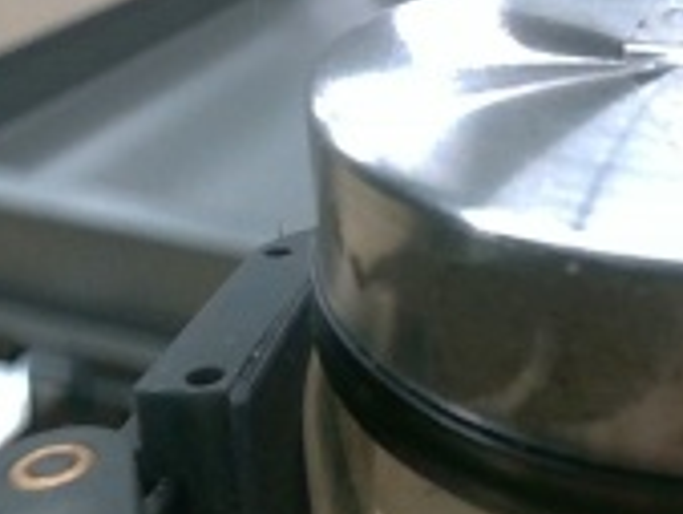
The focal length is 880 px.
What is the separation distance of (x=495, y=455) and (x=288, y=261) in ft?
0.125

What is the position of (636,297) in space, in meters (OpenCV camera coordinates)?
(0.018, 0.003, 0.052)

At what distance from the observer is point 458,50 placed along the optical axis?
0.078 meters

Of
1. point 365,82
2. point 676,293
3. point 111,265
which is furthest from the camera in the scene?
point 111,265

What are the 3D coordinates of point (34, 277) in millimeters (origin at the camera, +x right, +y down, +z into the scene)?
(-66, 4, 216)

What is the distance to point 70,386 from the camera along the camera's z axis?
22.4cm

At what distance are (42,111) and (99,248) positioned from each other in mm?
134

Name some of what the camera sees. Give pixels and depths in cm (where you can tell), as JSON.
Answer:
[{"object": "dark grey rack", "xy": [86, 135]}, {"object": "shiny metal lid", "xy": [676, 196], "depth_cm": 5.6}]

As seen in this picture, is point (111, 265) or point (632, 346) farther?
point (111, 265)

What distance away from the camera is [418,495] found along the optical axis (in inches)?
2.67

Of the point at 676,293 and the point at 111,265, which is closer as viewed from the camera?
the point at 676,293

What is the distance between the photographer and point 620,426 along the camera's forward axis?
2.21 inches

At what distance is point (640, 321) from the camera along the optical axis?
0.052 metres

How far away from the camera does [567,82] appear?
0.071 m

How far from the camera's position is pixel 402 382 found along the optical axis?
0.065 m

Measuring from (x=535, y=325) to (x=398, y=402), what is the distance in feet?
0.048

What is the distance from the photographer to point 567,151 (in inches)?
2.42
